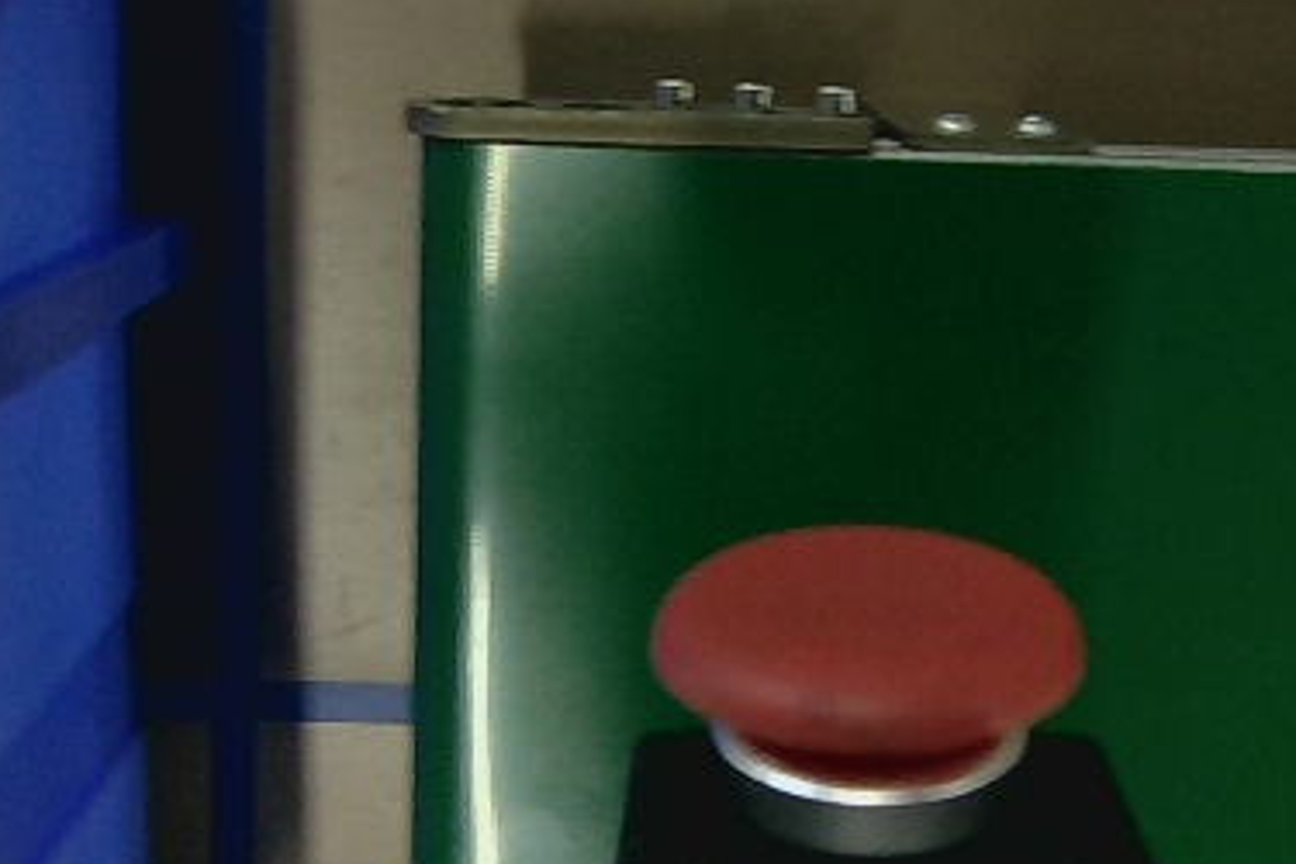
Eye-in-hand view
| the red-capped button span across | 0.04 metres |
| distance camera to the red-capped button | 0.15 metres |
